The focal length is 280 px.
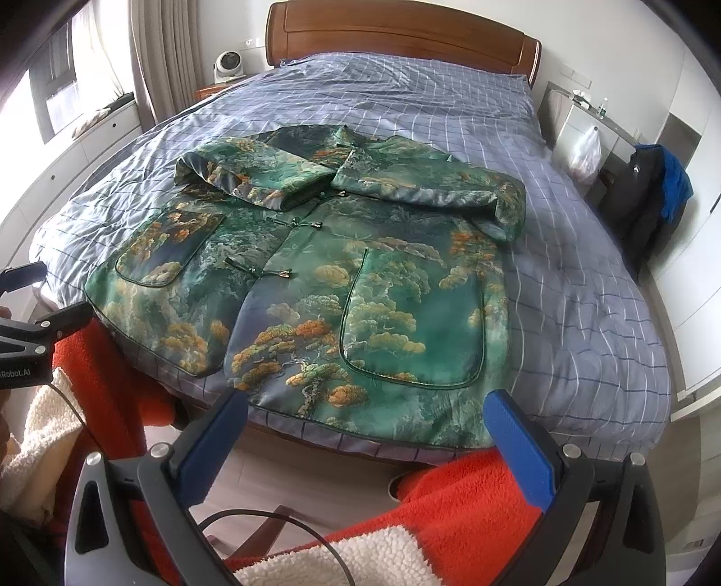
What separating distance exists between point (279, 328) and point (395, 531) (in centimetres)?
22.1

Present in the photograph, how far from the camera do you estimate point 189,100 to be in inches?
55.42

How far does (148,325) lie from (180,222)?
0.153 m

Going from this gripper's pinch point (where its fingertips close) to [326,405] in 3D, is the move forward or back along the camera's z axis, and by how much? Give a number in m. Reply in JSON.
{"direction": "forward", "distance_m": 0.101}

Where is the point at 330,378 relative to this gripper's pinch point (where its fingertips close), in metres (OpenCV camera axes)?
(-0.031, 0.024, 0.106)

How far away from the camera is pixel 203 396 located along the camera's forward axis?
33.4 cm

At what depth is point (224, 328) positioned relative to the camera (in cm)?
24.6

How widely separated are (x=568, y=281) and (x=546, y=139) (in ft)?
5.348

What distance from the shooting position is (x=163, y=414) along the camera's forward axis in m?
0.480

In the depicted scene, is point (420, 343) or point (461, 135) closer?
point (420, 343)

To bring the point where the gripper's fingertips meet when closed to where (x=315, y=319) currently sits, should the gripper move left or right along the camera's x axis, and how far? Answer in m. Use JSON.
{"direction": "left", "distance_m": 0.046}

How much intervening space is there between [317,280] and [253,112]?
30.56 inches

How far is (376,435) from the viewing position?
8.64 inches

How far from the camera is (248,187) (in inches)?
13.92

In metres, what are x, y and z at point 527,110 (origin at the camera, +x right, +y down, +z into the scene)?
(0.925, -1.133, 1.070)

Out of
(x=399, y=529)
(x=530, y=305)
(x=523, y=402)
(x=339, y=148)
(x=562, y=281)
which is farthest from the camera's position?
(x=339, y=148)

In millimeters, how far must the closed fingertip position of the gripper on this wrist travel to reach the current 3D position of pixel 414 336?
129

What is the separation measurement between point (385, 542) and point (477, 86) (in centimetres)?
185.9

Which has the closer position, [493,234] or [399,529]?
[399,529]

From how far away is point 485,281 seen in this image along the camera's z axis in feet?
0.966

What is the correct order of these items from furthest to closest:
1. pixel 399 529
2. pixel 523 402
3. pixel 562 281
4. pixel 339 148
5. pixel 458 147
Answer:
pixel 458 147, pixel 339 148, pixel 562 281, pixel 523 402, pixel 399 529

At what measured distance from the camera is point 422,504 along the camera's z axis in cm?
23.1

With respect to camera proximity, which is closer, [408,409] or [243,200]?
[408,409]

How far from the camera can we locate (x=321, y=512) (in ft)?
1.892

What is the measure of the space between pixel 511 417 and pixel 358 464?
69.1 centimetres

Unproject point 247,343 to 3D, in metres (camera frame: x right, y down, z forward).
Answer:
(-0.109, 0.032, 0.243)

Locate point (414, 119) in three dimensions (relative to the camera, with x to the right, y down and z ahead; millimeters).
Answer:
(155, -587, 703)
